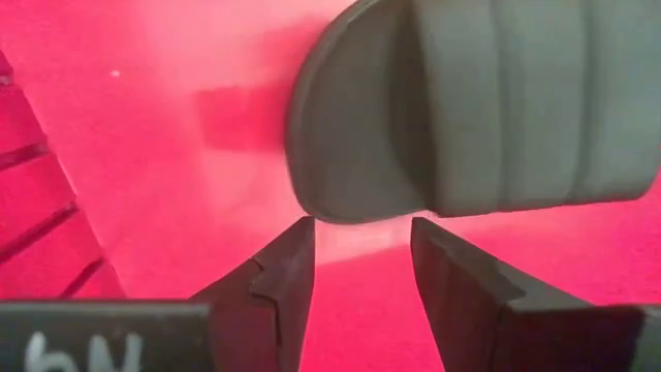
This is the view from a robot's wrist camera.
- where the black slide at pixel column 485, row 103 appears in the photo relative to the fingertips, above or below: Above.
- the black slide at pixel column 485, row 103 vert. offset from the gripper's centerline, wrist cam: Up: 4.2 centimetres.
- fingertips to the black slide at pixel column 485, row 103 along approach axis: 2.0 centimetres.
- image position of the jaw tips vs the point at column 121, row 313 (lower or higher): Higher.
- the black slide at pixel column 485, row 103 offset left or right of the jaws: Right: 4.2 centimetres.
